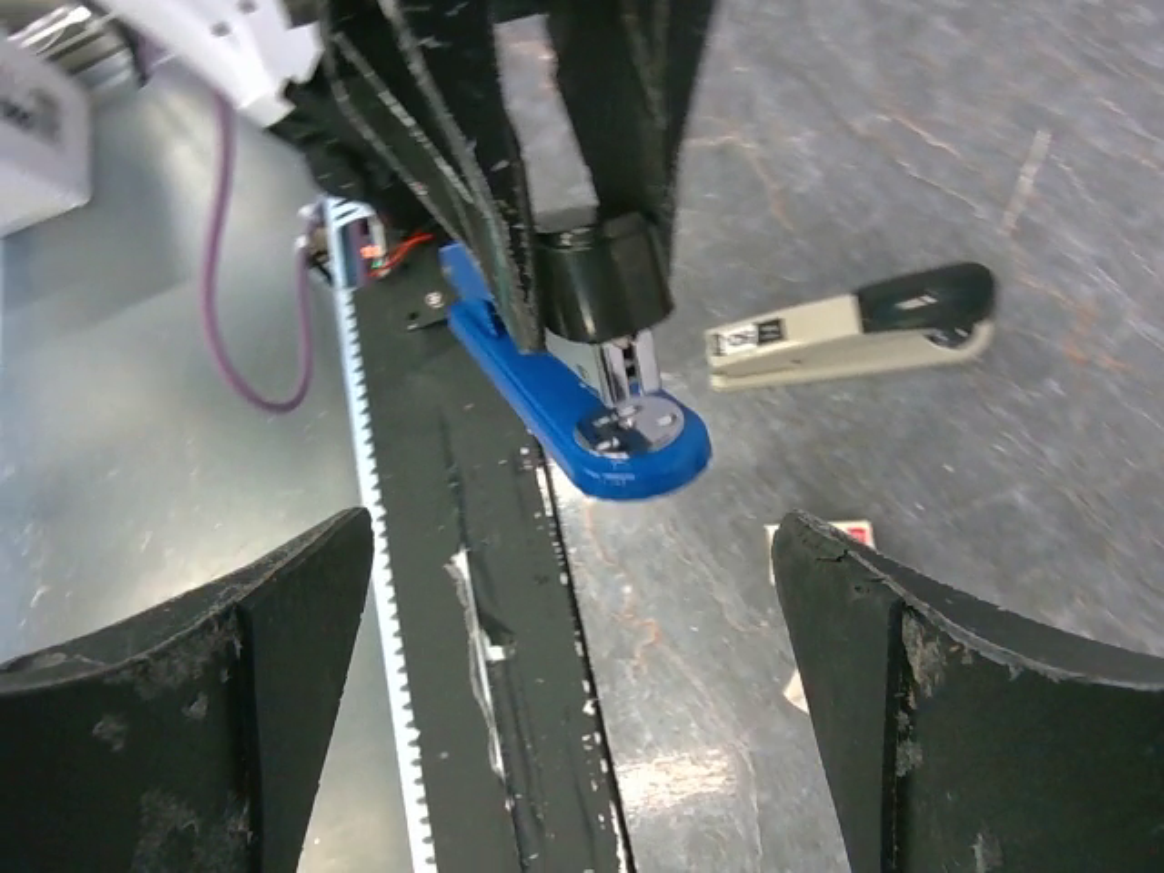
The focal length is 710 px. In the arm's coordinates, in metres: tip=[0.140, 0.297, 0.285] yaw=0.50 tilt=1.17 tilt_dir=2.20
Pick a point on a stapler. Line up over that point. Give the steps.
Stapler: at (919, 319)
Going straight down, the gripper lands at: (708, 592)
Offset right in the image ~ 0.117 m
Offset up in the image ~ 0.126 m
Image right, in the arm's axes = (cos(yaw), sin(yaw)) = (cos(0.50), sin(0.50)) = (0.878, 0.479)
Image up, in the arm's axes = (-sin(yaw), cos(yaw)) = (-0.479, 0.878)
Move = offset right * image right + offset up * image up = 0.117 * (0.878, 0.479) + 0.126 * (-0.479, 0.878) = (0.042, 0.167) m
Goal = tip + move = (0.140, 0.297) + (0.042, 0.167) = (0.182, 0.464) m
Length of the move = sqrt(0.042**2 + 0.167**2) = 0.172 m
Already lined up (within 0.02 m)? 0.172 >= 0.02, so no
